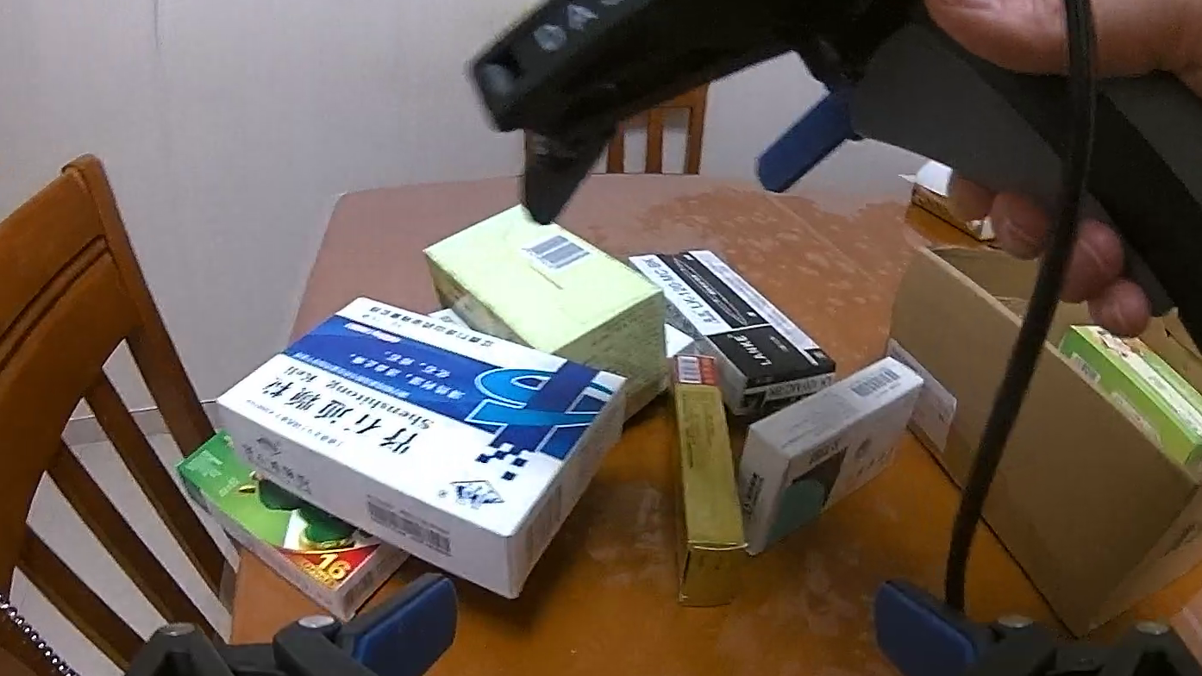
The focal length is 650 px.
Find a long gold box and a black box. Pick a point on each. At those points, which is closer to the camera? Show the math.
Long gold box: pixel (705, 470), depth ≈ 27.8 cm
Black box: pixel (735, 332), depth ≈ 36.5 cm
Comparison: 27.8 < 36.5
Closer: long gold box
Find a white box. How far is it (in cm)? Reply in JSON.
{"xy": [826, 435], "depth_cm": 27.4}
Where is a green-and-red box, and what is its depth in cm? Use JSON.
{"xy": [278, 522], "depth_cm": 23.8}
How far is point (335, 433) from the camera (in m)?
0.208
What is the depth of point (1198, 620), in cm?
27.7
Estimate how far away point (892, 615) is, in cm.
12.7
